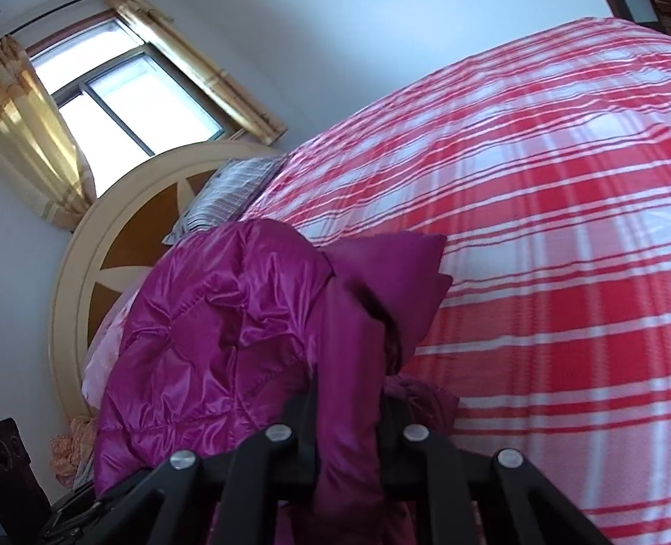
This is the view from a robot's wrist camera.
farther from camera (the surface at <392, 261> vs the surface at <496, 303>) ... The surface at <496, 303>.
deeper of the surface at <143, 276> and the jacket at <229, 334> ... The surface at <143, 276>.
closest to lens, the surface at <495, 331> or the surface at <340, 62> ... The surface at <495, 331>.
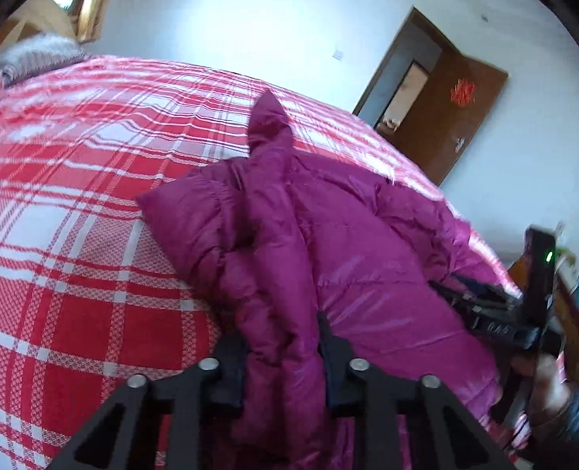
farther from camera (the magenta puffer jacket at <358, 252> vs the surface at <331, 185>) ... The surface at <331, 185>.
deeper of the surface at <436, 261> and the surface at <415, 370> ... The surface at <436, 261>.
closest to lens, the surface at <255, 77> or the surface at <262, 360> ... The surface at <262, 360>.
